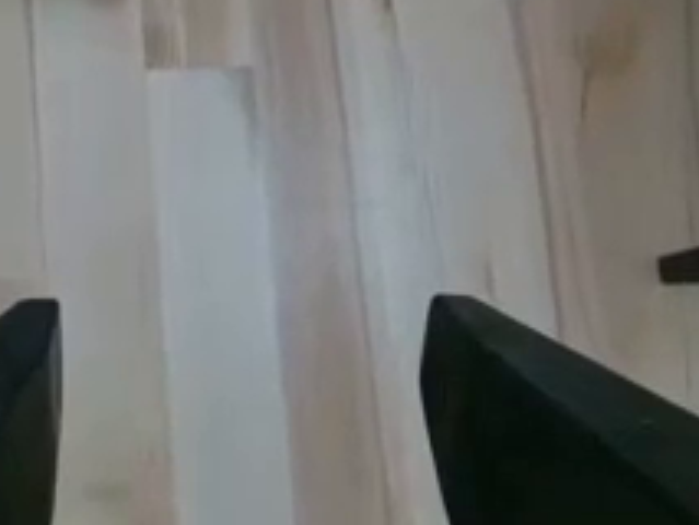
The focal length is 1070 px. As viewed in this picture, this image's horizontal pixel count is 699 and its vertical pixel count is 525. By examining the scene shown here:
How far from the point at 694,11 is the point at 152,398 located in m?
0.283

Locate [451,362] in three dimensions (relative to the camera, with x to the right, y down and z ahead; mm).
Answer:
(9, 9, 102)

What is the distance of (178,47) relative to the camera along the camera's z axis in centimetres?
41.8

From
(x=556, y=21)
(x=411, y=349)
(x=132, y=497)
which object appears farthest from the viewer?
(x=556, y=21)

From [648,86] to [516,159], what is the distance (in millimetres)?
68

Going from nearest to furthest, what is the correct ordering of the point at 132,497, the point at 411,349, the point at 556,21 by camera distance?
the point at 132,497, the point at 411,349, the point at 556,21

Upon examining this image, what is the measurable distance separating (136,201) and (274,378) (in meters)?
0.085

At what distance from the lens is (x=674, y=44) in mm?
474

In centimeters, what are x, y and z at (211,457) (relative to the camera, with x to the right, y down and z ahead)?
(-5.2, 7.2, 39.7)

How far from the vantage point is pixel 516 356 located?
0.095m

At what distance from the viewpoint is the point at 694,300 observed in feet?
1.497

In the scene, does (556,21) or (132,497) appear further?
(556,21)

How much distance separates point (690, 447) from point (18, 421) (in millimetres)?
48

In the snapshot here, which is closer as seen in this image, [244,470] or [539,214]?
[244,470]

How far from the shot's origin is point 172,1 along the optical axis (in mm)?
421

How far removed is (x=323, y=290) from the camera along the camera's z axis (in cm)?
41.8

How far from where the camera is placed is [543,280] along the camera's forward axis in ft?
1.450

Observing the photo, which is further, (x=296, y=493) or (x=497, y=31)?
(x=497, y=31)

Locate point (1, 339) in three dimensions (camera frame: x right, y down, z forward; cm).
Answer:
(-3.1, 0.7, 9.1)

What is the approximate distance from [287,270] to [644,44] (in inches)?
7.24

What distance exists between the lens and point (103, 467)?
386 millimetres

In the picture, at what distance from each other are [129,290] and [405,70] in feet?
0.474

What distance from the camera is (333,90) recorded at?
0.432 metres
